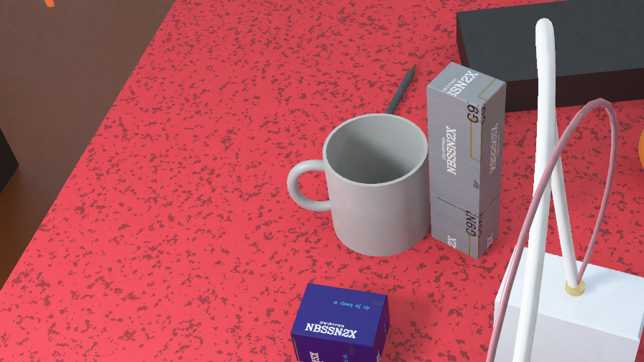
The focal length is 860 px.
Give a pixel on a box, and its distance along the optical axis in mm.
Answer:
(465, 157), 683 mm

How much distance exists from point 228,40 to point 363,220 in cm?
38.3

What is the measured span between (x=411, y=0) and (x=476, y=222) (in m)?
0.413

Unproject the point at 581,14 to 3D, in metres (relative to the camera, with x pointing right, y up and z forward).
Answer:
(0.278, 0.179, 0.923)

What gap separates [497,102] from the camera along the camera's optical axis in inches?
25.72

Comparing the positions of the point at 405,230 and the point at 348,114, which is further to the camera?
the point at 348,114

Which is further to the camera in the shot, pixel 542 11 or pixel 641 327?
pixel 542 11

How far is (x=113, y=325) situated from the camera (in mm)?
757

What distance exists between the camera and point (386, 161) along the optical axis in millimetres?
814

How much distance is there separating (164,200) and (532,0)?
1.631 ft

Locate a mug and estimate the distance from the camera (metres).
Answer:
(373,206), 0.730 metres

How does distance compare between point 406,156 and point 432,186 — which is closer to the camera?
point 432,186

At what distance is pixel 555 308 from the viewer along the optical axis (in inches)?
23.07

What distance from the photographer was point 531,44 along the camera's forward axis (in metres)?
0.896

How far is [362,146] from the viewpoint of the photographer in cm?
79.8

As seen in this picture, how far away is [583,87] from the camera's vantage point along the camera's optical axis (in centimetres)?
86.8

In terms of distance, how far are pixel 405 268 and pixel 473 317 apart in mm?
78

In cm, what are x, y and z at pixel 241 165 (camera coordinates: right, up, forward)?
(-8.2, 1.6, 88.1)

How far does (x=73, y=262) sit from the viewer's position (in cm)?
81.4
